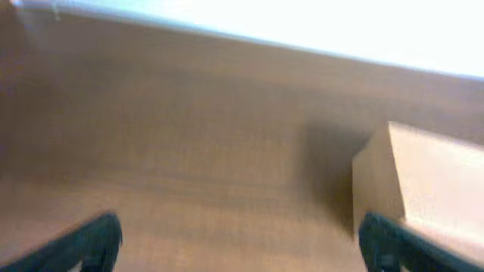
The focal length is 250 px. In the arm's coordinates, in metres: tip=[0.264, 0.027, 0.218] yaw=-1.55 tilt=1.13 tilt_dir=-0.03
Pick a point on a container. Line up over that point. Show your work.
Container: pixel (434, 181)
Going straight down, the gripper lands: below the picture
Error right in the picture ≈ 0.239 m
Error up in the picture ≈ 0.101 m
Picture right, in the arm's axes = (cos(yaw), sin(yaw)) = (cos(-1.55), sin(-1.55)) = (0.021, -1.000)
Picture up, in the arm's axes = (-sin(yaw), cos(yaw)) = (1.000, 0.021)
Move = error right * picture right + error up * picture up = 0.239 * (0.021, -1.000) + 0.101 * (1.000, 0.021) = (0.106, -0.237) m
Target = tip + move = (0.264, 0.027) + (0.106, -0.237) = (0.370, -0.210) m
Distance to move = sqrt(0.106^2 + (-0.237)^2) = 0.260 m
Already lined up (within 0.02 m)? 0.260 >= 0.02, so no
